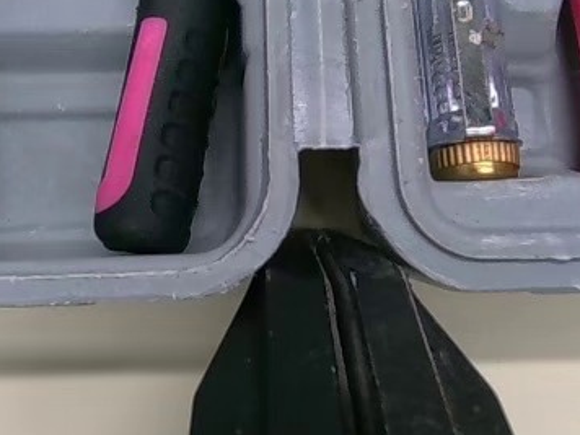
Could you estimate how far the spot at x=426, y=325 is from the camera? I need it in centimeters.
Answer:
7.2
What's the camera depth reading for the spot at x=178, y=202? I need it in centimeters.
Answer:
8.1
Please tell me the depth of the spot at x=566, y=131 as seen from the camera. I need it in centimeters.
Answer:
10.5
distance camera the spot at x=17, y=347
I need it in centimeters.
Answer:
9.5
The spot at x=215, y=64 is less than 20 cm from camera, true?
Answer:
yes
what is distance of the spot at x=342, y=373 to the camera
I need it in centimeters.
Answer:
6.6
Can you tell how far the spot at x=217, y=409 is from the camera? I need it in centimeters.
Answer:
6.3
distance the spot at x=566, y=131 and the spot at x=426, y=325
I need it in centimeters.
Answer:
5.1
